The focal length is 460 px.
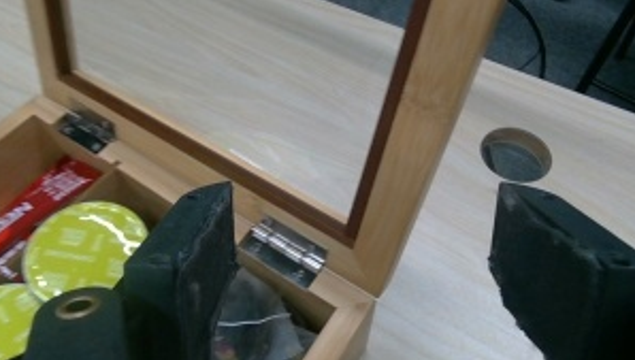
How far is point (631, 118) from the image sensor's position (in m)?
0.35

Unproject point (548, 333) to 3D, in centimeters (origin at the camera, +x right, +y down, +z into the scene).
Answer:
(3.9, 2.6, 7.7)

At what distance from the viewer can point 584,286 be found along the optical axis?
6.8 centimetres

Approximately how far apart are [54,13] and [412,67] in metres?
0.20

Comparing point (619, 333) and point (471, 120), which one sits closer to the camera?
point (619, 333)

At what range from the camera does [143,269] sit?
0.219 ft

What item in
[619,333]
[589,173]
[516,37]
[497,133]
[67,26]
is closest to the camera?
[619,333]

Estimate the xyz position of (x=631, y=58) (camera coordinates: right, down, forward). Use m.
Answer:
(0.891, -0.344, 1.294)

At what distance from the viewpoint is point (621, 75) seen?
49.48 inches

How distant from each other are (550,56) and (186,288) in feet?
4.79

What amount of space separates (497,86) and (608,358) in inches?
13.19

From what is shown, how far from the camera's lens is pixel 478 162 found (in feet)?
1.08

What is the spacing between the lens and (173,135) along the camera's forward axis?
0.762ft

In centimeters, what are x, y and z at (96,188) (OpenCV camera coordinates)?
(-11.2, 0.4, 23.6)

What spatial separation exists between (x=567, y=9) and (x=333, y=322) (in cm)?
156.9

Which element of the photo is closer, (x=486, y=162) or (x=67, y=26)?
(x=67, y=26)

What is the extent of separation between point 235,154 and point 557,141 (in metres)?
0.24

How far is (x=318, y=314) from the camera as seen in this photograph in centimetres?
20.8

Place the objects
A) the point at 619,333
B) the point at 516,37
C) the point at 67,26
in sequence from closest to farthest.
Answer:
the point at 619,333 → the point at 67,26 → the point at 516,37

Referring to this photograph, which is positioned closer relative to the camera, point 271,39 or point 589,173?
point 271,39

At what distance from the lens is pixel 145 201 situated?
24.4cm

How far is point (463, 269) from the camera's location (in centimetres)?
28.2
